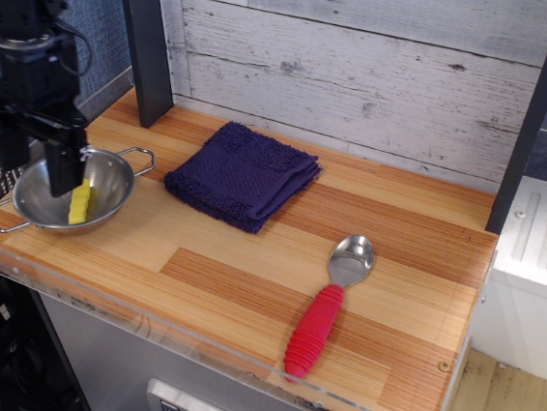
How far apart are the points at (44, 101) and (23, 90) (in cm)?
1.7
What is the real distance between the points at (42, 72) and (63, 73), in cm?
1.9
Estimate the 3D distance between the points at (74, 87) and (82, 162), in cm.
5.4
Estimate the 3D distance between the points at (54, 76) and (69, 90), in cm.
1.8
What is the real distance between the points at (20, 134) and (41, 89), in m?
0.068
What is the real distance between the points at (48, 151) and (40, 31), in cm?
7.8
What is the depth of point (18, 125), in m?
0.426
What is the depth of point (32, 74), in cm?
38.8
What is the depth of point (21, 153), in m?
0.461
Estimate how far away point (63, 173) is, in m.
0.414
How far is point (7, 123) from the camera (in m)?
0.433
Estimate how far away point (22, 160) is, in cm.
46.5
